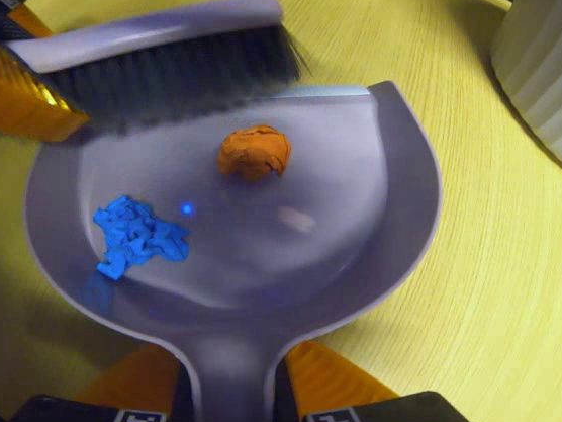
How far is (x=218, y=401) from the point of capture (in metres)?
0.092

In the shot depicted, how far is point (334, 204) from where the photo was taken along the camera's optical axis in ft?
0.529

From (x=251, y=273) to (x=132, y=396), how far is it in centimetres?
8.5

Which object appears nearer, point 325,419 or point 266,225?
point 325,419

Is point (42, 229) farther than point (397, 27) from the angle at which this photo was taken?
No

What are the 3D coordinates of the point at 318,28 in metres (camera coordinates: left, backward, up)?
(-0.036, -0.218, 0.161)

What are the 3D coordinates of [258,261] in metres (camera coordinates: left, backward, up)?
(0.010, -0.153, -0.027)

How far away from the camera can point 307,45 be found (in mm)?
212

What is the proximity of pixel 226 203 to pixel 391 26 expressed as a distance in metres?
0.218

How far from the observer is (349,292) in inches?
5.24

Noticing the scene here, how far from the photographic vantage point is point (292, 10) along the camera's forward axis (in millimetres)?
229

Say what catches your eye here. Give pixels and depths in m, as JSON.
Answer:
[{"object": "broom", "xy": [169, 61], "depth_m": 0.128}, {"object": "dustpan", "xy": [240, 223], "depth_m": 0.158}]

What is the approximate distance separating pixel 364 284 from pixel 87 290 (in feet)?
0.385

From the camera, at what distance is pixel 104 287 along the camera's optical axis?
0.130m

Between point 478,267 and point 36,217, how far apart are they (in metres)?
0.233

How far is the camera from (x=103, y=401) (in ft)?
0.241

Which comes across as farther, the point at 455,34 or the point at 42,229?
the point at 455,34

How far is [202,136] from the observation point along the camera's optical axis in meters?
0.169
